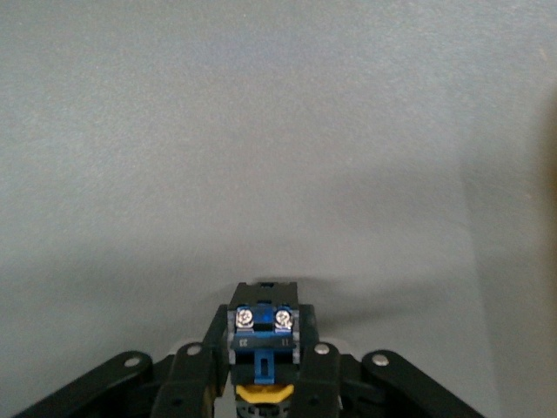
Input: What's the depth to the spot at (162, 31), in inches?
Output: 6.4 inches, roughly.
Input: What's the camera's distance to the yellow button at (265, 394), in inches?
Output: About 5.5 inches.
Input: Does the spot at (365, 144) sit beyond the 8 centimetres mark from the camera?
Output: yes
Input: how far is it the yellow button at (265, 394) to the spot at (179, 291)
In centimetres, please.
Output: Straight line: 7.2 centimetres.
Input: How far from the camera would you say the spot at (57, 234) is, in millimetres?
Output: It's 177 millimetres away.
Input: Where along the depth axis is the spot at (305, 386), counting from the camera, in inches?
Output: 3.6 inches.
